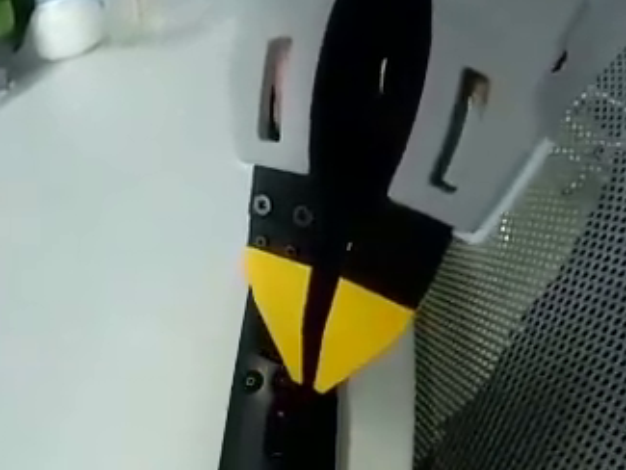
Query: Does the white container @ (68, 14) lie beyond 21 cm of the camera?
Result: yes
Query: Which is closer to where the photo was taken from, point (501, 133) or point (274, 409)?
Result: Point (501, 133), I think.
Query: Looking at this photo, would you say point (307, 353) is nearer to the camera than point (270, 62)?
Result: no
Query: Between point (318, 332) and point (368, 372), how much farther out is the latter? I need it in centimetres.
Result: Approximately 2.4 cm.
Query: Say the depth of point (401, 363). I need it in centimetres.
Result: 16.1 cm from the camera.
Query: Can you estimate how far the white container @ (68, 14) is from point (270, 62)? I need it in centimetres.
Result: Roughly 58.6 cm.
